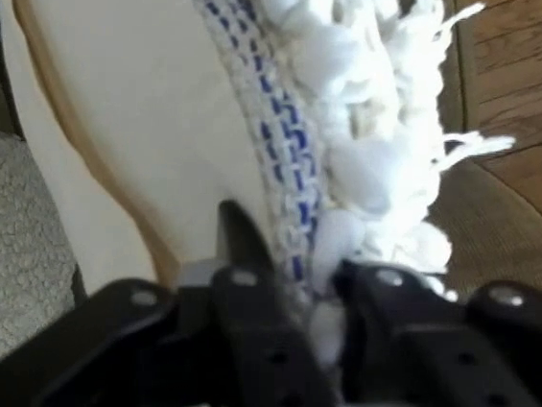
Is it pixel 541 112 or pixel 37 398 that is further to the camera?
pixel 541 112

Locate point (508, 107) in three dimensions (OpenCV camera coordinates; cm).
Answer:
(41.6, -17.5, 135.2)

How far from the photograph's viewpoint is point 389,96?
160 mm

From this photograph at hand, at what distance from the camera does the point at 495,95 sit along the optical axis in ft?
4.406

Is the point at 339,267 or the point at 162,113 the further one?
the point at 162,113

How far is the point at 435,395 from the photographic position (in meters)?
0.097

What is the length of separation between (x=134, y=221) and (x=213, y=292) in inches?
2.58

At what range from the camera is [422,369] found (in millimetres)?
101

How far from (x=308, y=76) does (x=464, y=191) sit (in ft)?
2.256

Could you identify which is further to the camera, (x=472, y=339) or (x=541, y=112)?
(x=541, y=112)

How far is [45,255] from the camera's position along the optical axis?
67.2cm

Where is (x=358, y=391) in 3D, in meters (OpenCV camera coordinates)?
(0.015, 0.034, 0.134)

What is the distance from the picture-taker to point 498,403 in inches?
3.75

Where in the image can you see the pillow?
(146, 38)

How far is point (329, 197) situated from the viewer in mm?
155

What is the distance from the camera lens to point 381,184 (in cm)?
15.2

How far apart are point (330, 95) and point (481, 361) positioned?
0.069 metres

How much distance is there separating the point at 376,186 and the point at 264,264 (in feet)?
0.100
